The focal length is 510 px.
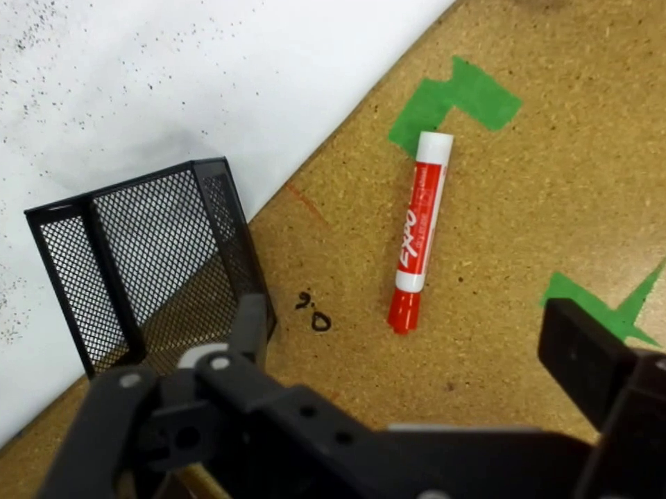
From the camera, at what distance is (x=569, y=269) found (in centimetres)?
30.2

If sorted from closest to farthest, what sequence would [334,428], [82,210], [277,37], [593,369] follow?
[334,428], [593,369], [277,37], [82,210]

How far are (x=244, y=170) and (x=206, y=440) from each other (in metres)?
0.21

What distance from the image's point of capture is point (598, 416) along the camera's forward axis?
0.13m

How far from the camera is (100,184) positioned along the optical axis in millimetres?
311

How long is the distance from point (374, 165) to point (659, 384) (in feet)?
0.69

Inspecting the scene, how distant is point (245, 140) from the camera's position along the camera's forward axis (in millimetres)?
300

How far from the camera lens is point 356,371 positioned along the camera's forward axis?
0.33m

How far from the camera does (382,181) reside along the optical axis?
0.30 metres

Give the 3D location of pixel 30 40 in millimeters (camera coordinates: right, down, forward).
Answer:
(-179, -124, 295)

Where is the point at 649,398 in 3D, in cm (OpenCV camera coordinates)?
(6.0, 2.8, 9.9)

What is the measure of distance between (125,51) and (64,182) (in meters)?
0.09

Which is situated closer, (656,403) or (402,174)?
(656,403)

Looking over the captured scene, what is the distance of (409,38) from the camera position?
280 millimetres

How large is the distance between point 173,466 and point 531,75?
265mm

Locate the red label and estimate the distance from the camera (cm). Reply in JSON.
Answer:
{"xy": [420, 220], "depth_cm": 28.8}

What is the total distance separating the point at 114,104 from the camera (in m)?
0.30
